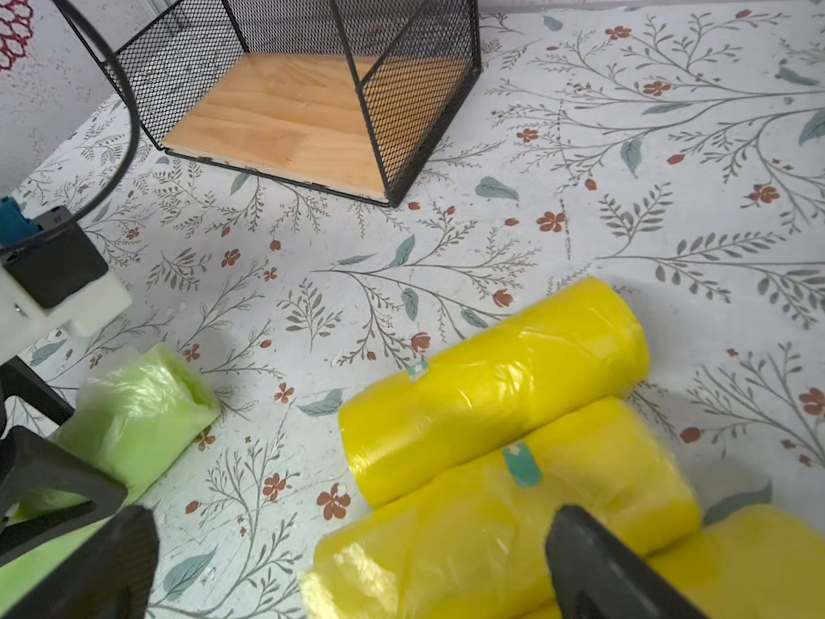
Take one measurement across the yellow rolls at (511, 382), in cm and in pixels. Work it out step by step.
True size: about 13.4 cm
Edge pixels: (349, 464), (637, 320)
Apparent size = sqrt((637 - 349)^2 + (464 - 320)^2) = 322 px
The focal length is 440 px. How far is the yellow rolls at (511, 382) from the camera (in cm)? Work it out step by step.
Depth = focal length * true size / apparent size = 440 * 13.4 / 322 = 18.3 cm
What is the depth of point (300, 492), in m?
0.234
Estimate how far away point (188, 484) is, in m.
0.257
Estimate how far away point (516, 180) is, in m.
0.309
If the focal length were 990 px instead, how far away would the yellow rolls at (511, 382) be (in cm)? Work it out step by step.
Depth = focal length * true size / apparent size = 990 * 13.4 / 322 = 41.2 cm
